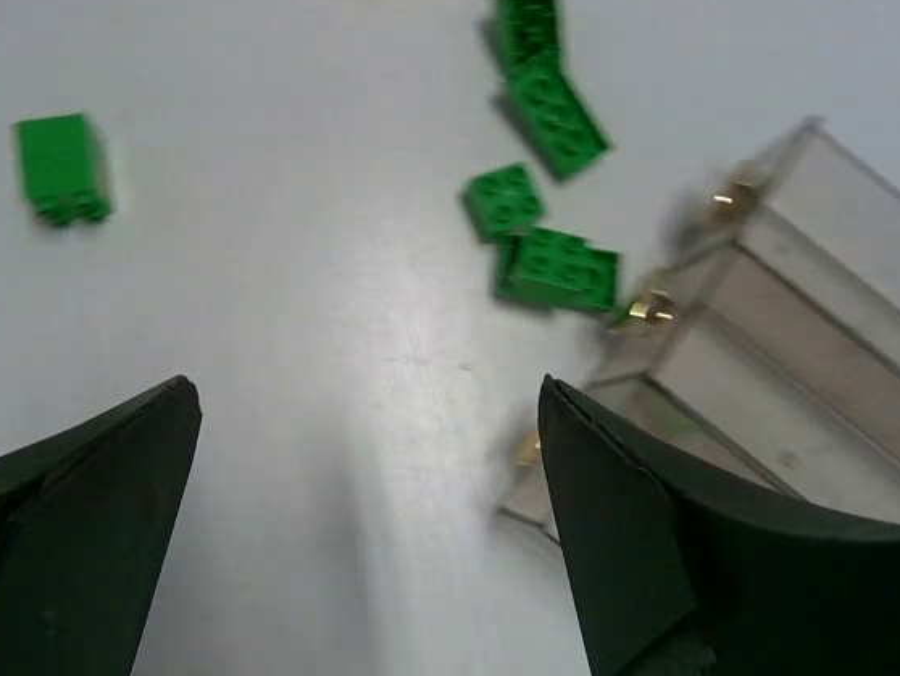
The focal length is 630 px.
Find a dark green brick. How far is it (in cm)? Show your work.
Location: (563, 129)
Edges: (523, 68), (586, 166)
Apparent size = √((586 - 523)² + (166 - 68)²) = 117 px
Physical size ≈ 6.3 cm
Depth = focal length · physical size / apparent size = 630 · 6.3 / 117 = 33.9 cm
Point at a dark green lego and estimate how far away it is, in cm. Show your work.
Location: (58, 149)
Edges: (55, 116), (70, 223)
Apparent size = √((70 - 55)² + (223 - 116)²) = 108 px
Physical size ≈ 4.9 cm
Depth = focal length · physical size / apparent size = 630 · 4.9 / 108 = 28.6 cm
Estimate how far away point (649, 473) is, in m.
0.09
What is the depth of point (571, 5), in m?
0.37
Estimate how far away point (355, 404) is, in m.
0.31
